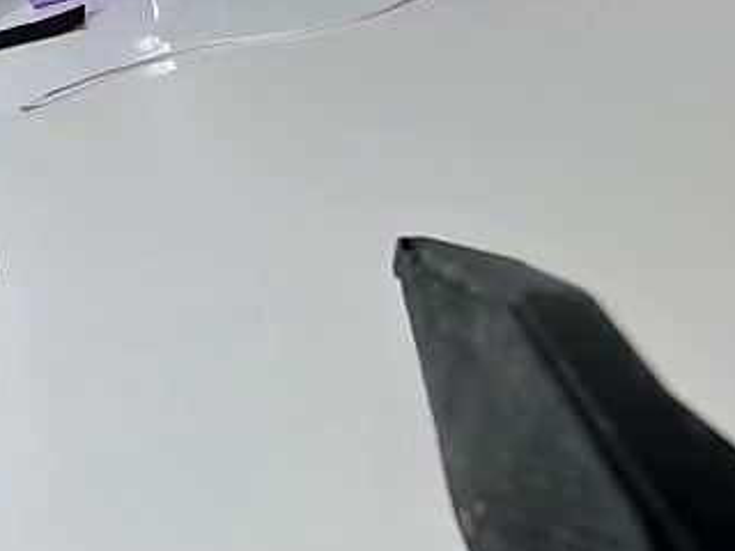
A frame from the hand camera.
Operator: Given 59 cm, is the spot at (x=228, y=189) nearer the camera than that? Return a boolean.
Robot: true
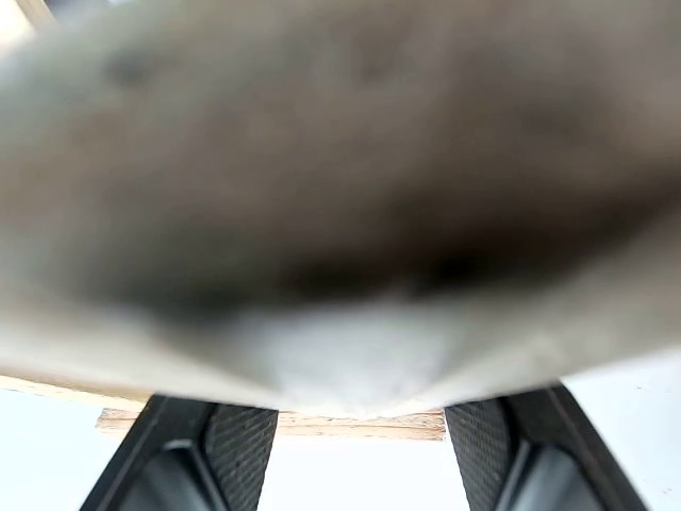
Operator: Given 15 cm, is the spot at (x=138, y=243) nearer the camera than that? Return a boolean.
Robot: true
